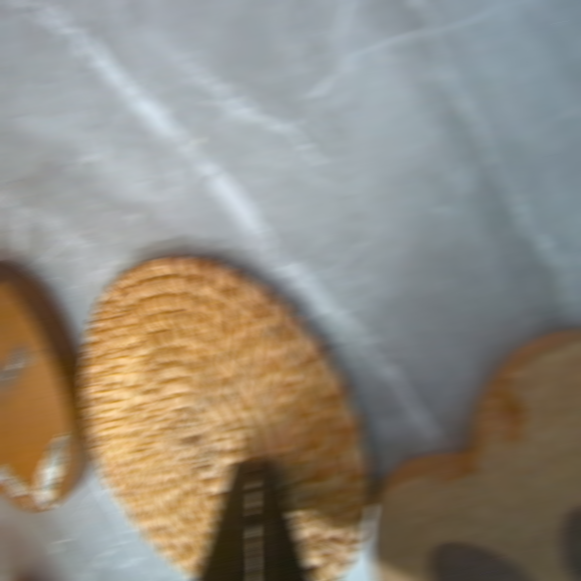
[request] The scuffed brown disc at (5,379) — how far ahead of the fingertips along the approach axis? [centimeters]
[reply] 5.3 cm
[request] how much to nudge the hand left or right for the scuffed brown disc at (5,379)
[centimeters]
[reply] 10.7 cm to the left
